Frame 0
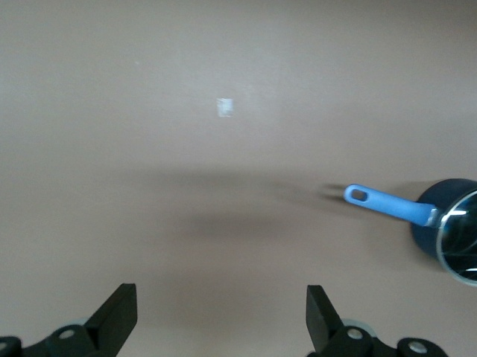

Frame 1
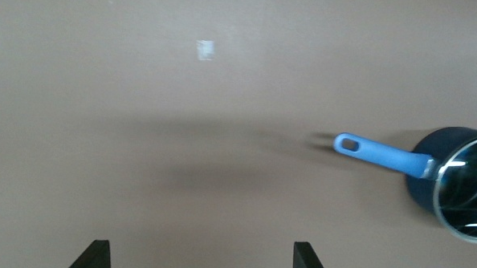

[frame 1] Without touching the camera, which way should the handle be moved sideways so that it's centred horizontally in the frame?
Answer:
left
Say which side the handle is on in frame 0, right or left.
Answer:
right
